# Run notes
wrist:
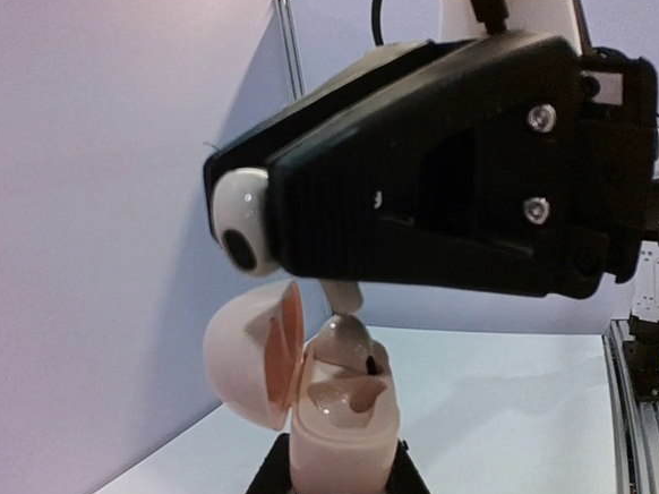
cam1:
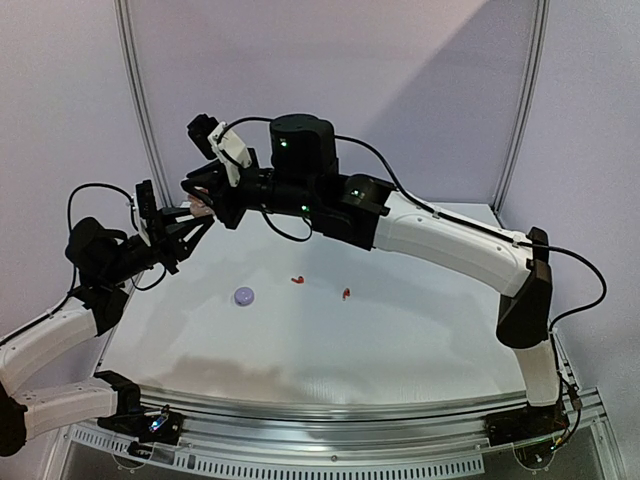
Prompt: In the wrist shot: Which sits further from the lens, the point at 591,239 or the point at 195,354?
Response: The point at 195,354

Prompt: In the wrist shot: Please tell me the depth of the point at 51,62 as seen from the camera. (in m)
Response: 0.44 m

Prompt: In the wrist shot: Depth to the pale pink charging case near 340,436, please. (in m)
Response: 0.06 m

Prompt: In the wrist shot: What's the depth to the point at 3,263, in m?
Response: 0.40 m

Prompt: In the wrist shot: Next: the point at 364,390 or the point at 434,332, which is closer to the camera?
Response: The point at 364,390

